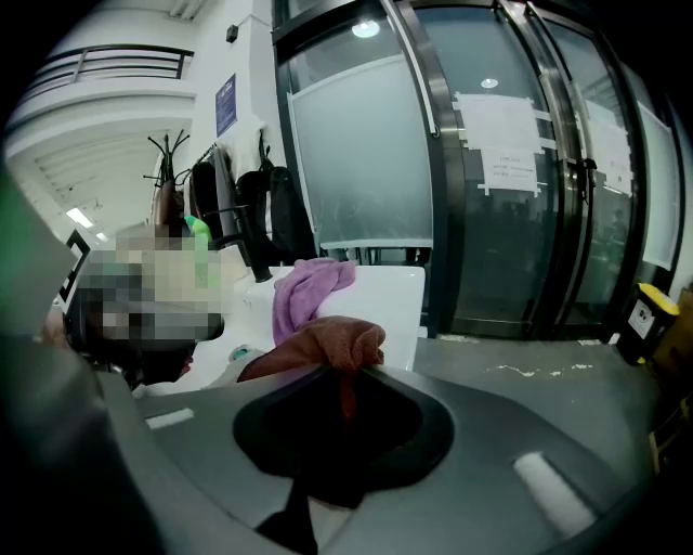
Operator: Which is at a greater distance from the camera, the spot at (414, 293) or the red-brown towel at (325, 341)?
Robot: the spot at (414, 293)
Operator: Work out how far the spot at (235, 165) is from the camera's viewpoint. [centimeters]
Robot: roughly 64.9 cm
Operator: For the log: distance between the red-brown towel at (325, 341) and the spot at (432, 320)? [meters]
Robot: roughly 1.127 m
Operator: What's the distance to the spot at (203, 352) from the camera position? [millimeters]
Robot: roughly 318 mm
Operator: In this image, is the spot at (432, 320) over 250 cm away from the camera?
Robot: no
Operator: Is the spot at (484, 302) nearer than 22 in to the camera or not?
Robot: no
